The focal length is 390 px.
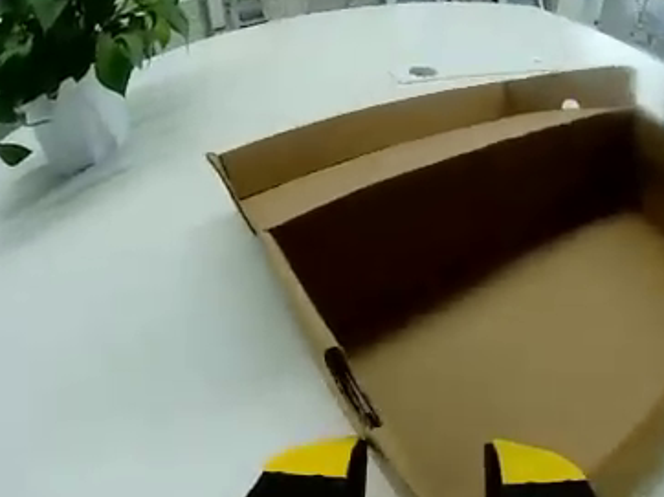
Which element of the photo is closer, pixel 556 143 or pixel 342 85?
pixel 556 143

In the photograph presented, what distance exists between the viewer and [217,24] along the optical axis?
285.4cm

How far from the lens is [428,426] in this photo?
159mm

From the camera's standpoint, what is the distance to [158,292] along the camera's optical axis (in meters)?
0.27

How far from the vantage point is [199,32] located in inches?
99.54

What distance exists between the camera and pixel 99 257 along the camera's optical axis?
306 millimetres

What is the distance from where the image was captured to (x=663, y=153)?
20.3cm

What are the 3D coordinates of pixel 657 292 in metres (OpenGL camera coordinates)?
(0.202, -0.027, -0.179)

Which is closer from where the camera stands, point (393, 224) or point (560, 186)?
point (393, 224)

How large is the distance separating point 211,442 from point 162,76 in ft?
2.35

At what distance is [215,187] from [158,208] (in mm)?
59

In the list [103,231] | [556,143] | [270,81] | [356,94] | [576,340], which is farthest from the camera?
[270,81]

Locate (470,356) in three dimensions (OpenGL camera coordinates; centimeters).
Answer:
(6.8, -5.5, -17.9)

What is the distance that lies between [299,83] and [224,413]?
1.444ft

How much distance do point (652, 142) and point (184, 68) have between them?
0.76 meters

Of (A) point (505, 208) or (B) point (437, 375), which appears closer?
(B) point (437, 375)

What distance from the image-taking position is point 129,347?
0.23 meters

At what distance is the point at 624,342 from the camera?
163mm

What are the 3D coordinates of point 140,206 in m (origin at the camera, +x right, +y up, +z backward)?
(-0.192, 0.042, -0.348)

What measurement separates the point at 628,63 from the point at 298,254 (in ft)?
2.63

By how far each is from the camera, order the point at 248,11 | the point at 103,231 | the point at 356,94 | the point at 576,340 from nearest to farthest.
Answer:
1. the point at 576,340
2. the point at 103,231
3. the point at 356,94
4. the point at 248,11

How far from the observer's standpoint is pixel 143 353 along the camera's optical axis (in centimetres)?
23.0

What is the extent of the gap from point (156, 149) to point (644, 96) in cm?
70.8
